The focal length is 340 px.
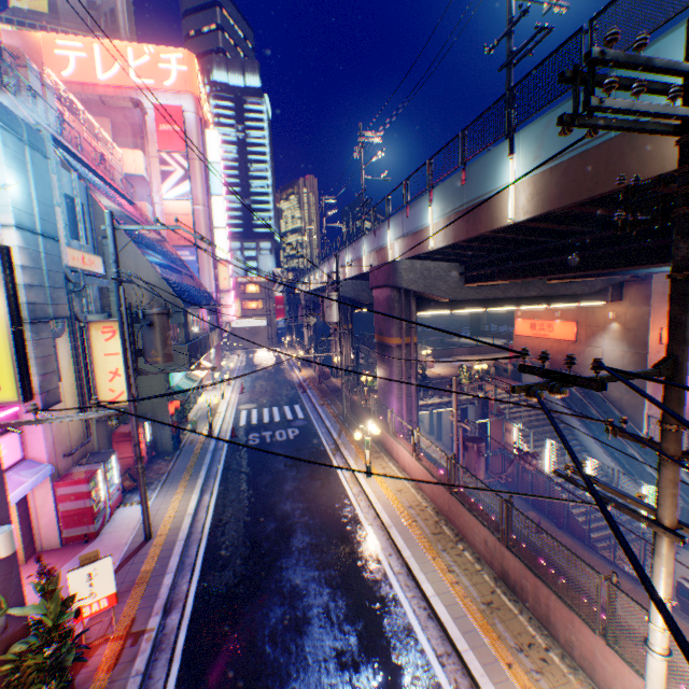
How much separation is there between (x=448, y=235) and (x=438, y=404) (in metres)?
14.5

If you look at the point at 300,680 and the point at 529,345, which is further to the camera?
the point at 529,345

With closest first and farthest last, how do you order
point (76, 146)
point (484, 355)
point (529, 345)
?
point (76, 146), point (529, 345), point (484, 355)

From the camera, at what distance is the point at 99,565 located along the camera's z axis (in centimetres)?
768

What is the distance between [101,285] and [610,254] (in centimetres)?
1873

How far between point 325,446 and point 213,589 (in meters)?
9.26

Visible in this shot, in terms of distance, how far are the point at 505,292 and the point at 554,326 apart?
1258 centimetres

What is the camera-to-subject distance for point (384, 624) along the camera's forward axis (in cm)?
788

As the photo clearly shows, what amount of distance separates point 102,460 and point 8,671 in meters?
7.10

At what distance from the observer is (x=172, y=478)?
14.8m

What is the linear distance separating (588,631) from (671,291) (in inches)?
249

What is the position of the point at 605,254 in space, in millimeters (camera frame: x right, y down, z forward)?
(8608, -2964, 11359)

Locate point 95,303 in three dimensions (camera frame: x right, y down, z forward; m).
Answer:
(-10.25, -1.70, 14.16)

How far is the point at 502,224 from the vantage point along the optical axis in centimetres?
1105

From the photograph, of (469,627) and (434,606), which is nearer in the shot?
(469,627)

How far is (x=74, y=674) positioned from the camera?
6895mm

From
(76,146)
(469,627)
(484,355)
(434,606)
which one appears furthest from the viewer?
(484,355)

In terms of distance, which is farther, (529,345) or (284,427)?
(529,345)

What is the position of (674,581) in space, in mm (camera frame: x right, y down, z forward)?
(14891, 10713, 15547)

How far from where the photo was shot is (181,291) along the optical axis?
19.7 meters

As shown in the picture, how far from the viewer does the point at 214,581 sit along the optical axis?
9.34 meters

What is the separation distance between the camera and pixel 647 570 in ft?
53.4

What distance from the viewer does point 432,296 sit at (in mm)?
19141
